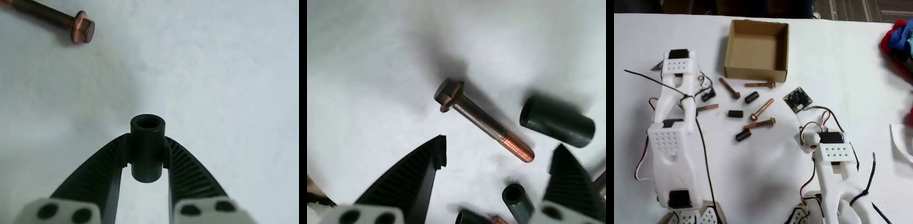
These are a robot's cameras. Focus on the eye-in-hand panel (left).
Q1. Give me the range from the camera to the upright black sleeve near 148,147. In inches, please. Roughly is fine. Spell it out.
A1. five inches

